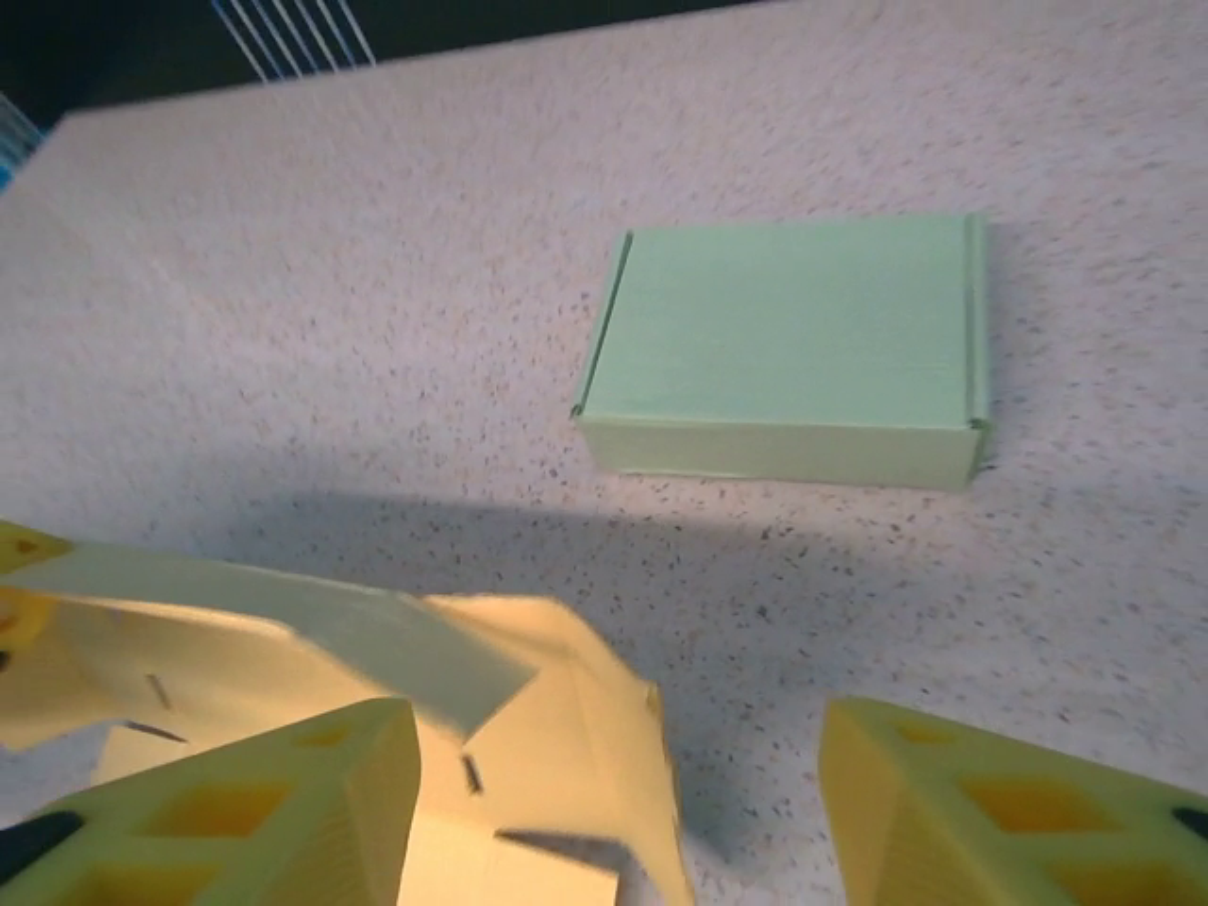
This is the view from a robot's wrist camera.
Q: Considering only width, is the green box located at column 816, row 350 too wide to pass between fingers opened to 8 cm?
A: Yes.
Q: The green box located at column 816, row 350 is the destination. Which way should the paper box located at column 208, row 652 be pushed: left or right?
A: Right.
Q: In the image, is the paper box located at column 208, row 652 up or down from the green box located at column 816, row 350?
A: Down.
